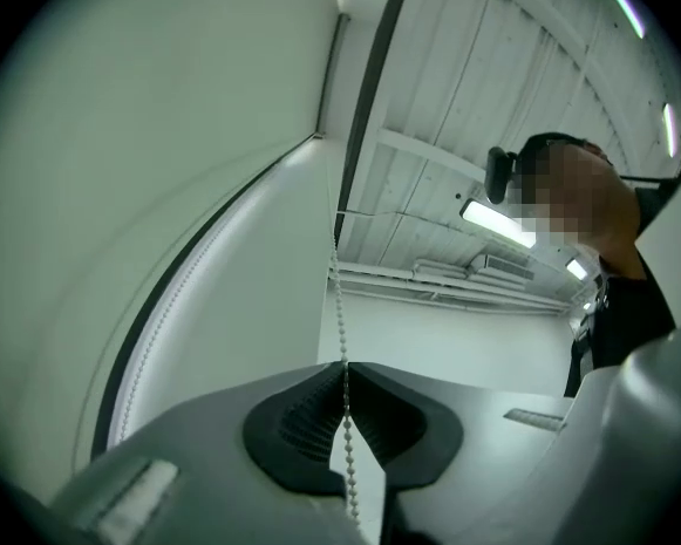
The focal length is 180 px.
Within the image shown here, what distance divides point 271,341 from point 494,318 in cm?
314.0

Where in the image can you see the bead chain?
[340, 321]

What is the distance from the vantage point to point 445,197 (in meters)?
1.399

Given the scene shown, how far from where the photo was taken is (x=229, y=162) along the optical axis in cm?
23.9

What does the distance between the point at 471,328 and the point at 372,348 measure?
1.460m

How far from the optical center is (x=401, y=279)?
6.016ft

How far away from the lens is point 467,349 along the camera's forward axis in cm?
176.2

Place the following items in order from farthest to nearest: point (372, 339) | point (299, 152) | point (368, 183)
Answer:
point (372, 339) > point (368, 183) > point (299, 152)

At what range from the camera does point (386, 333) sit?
1744 millimetres

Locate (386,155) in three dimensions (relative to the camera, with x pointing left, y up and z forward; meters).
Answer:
(-0.351, 0.903, 1.206)

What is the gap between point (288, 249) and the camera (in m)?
0.283

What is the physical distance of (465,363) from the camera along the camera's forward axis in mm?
1651

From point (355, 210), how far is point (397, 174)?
462 millimetres

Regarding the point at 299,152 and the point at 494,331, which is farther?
the point at 494,331

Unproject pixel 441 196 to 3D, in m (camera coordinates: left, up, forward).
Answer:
(-0.899, 0.687, 1.401)

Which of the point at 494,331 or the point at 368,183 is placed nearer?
the point at 368,183

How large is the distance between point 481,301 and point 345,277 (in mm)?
1975

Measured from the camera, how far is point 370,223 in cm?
167.7
